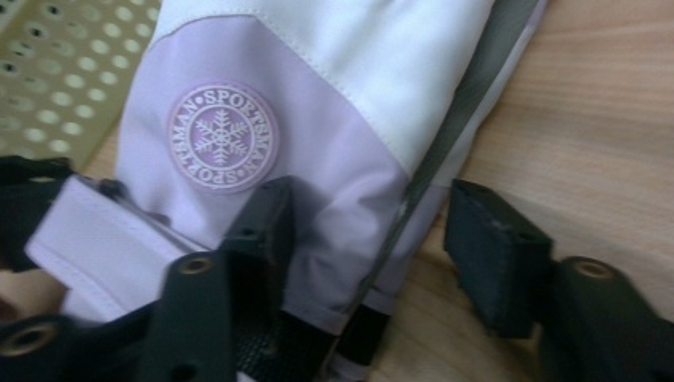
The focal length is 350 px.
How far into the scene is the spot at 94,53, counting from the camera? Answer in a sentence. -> Seen from the camera, the spot at 94,53 lies at a depth of 24.0 cm.
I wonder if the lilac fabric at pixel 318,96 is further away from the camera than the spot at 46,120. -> No.
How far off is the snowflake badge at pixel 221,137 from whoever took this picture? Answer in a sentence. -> Looking through the camera, the snowflake badge at pixel 221,137 is about 10.0 cm away.
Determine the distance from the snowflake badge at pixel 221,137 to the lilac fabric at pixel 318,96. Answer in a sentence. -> The snowflake badge at pixel 221,137 and the lilac fabric at pixel 318,96 sit about 3.0 cm from each other.
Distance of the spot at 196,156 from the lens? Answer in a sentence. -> The scene depth at the spot at 196,156 is 10.3 cm.
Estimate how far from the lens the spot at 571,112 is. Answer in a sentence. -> The z-distance from the camera to the spot at 571,112 is 11.2 cm.
